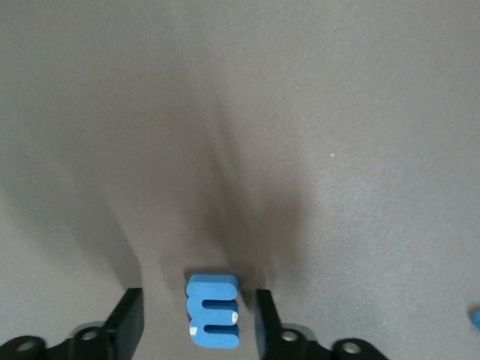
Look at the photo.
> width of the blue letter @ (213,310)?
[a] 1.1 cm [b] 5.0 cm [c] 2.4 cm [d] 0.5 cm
c
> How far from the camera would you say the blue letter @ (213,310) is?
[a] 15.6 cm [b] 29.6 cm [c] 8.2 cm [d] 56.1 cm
a
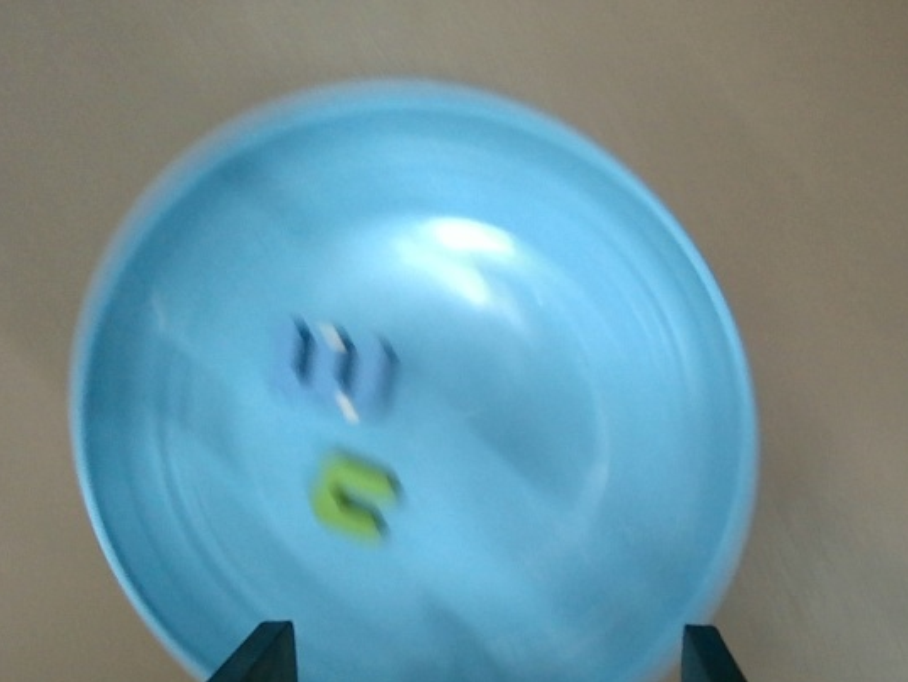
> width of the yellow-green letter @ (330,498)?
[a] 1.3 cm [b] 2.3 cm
b
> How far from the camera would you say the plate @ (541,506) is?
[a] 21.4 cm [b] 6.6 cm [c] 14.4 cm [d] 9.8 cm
a
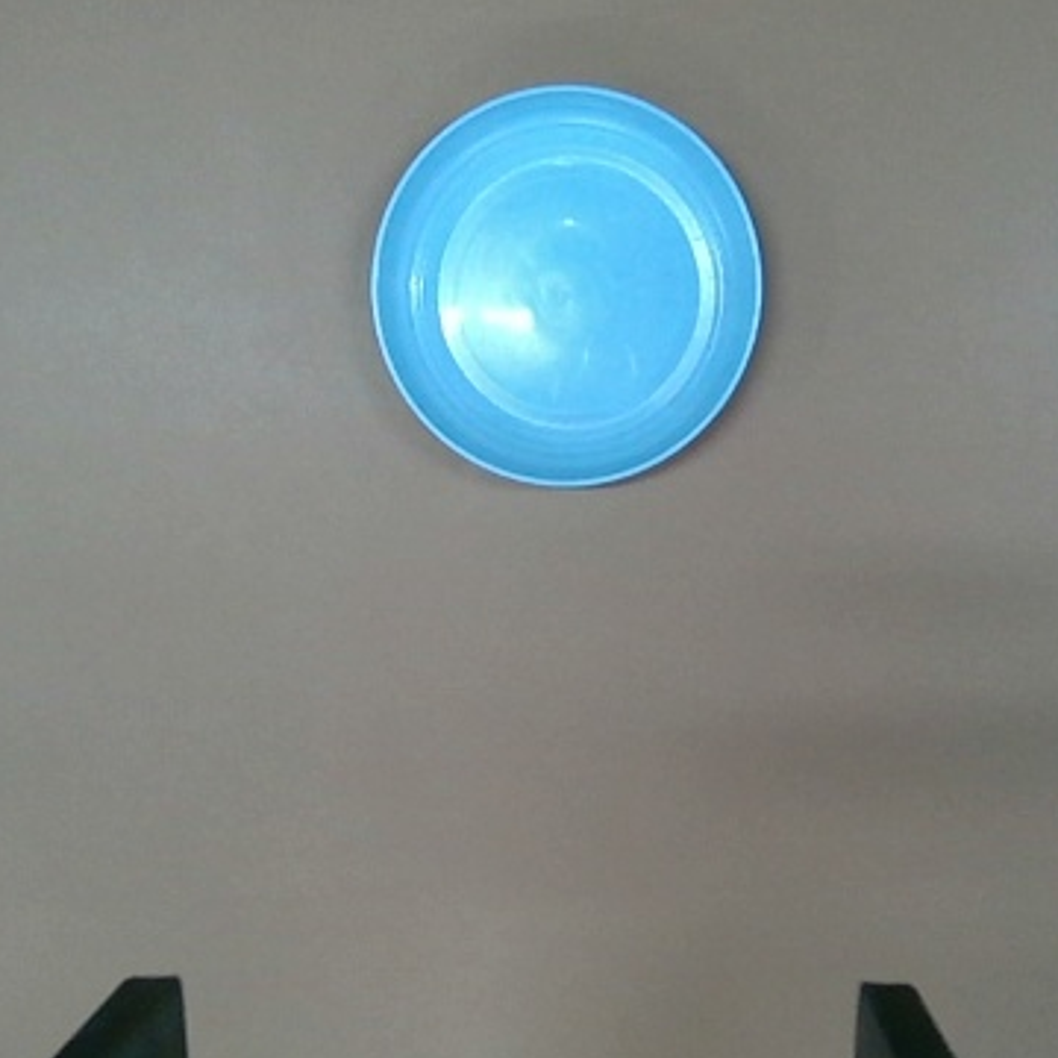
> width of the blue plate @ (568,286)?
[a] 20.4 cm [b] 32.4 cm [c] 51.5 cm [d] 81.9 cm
a
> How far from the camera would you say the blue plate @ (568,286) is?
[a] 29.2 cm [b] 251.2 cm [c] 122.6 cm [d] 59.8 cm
d
